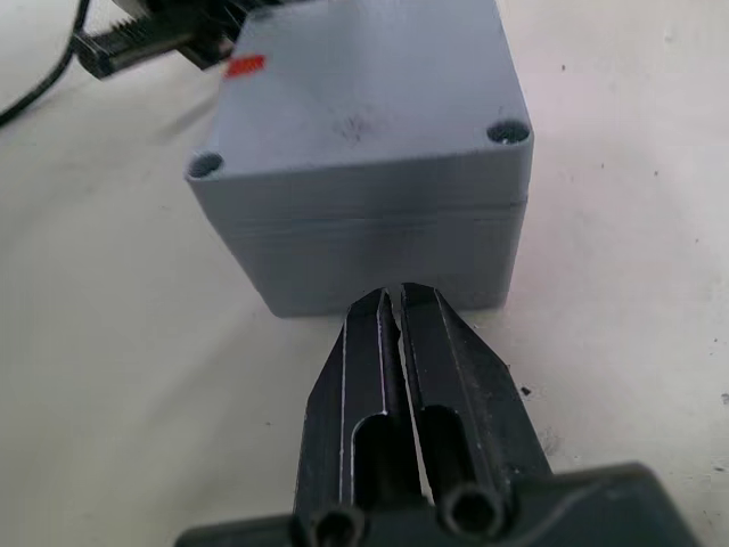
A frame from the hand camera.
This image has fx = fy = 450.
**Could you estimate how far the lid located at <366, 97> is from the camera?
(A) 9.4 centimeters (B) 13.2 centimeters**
(A)

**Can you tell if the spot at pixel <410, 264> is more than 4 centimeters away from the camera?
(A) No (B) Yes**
(B)

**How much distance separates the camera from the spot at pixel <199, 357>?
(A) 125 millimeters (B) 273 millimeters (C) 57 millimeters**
(A)

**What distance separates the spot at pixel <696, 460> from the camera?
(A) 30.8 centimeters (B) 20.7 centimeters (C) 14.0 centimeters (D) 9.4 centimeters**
(D)

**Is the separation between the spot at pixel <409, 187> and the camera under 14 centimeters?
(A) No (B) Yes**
(B)

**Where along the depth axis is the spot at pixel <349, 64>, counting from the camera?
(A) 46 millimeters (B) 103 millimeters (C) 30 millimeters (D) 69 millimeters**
(B)

